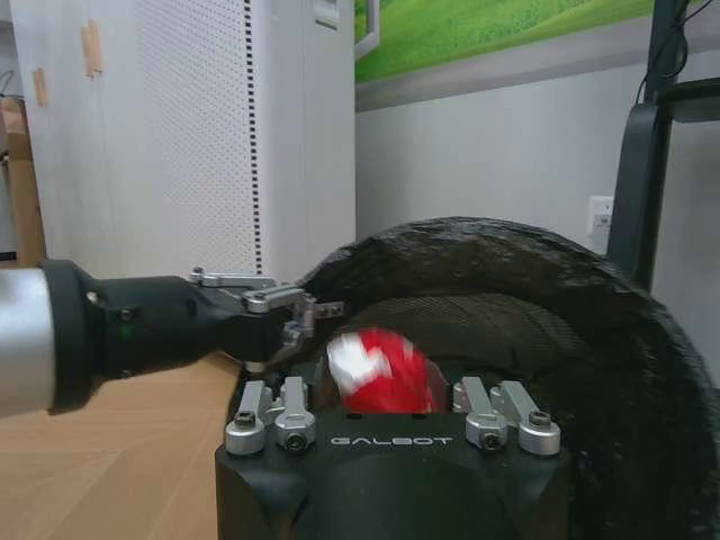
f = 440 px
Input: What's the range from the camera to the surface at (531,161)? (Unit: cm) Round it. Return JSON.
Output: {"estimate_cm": 101}
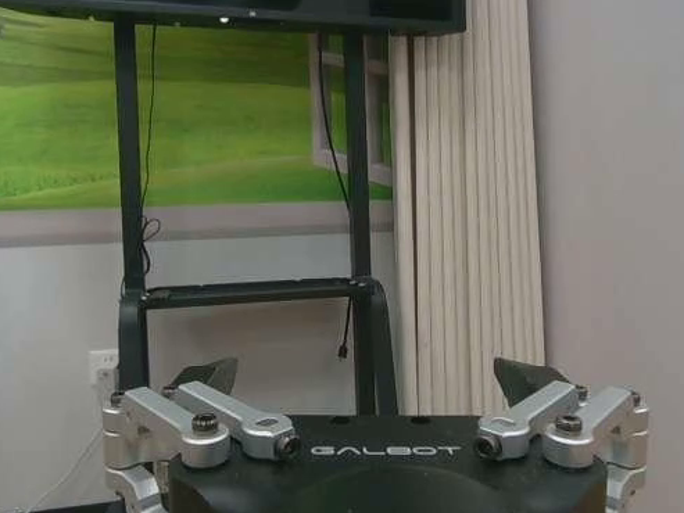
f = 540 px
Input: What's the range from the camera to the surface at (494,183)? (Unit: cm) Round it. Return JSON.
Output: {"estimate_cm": 132}
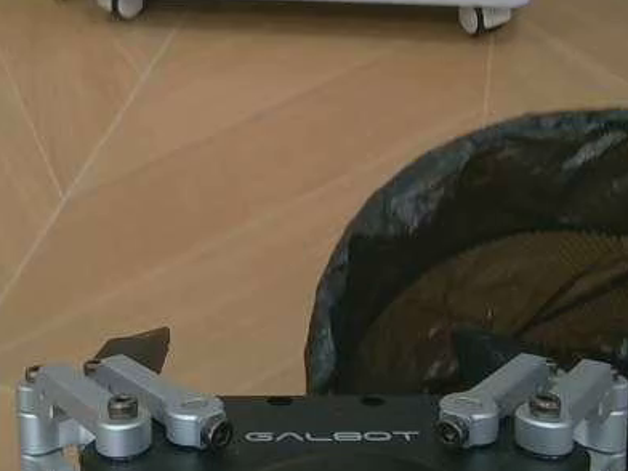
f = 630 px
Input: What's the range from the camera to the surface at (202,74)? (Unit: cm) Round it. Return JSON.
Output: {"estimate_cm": 73}
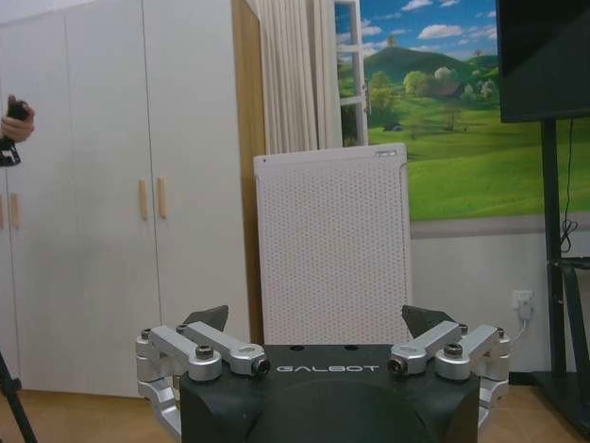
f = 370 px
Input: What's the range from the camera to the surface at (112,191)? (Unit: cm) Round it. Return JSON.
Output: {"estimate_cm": 157}
